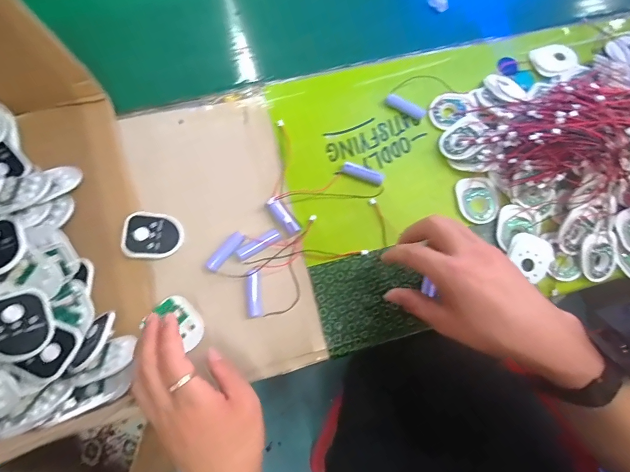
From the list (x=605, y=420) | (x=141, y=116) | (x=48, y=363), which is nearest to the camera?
(x=605, y=420)

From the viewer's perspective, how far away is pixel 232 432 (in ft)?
1.030

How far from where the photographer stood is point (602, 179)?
0.394 m

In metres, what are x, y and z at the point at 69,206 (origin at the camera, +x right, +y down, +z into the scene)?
(-0.261, -0.031, 0.436)

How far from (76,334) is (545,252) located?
1.597 feet

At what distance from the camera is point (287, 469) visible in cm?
100.2

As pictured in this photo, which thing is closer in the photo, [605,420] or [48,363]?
[605,420]

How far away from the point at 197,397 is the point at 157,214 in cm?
21.9

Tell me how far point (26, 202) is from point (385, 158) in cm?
37.9

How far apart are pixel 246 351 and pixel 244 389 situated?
0.207 ft

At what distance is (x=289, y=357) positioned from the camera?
407 millimetres

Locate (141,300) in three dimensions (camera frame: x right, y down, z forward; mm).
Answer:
(-185, 70, 429)

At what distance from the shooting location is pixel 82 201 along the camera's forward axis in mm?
444

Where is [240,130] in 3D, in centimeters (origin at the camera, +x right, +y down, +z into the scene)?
(-8.9, -13.1, 47.7)

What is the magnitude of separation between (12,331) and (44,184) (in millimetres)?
149

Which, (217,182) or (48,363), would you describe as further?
(217,182)

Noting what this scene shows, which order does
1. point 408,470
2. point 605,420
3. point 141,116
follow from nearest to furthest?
1. point 605,420
2. point 408,470
3. point 141,116

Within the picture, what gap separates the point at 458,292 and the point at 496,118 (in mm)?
256

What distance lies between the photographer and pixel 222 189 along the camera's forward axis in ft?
1.524

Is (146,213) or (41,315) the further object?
(146,213)

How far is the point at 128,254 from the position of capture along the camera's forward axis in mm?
425

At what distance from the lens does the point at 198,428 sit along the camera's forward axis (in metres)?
0.304

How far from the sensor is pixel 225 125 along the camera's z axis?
47.9 centimetres
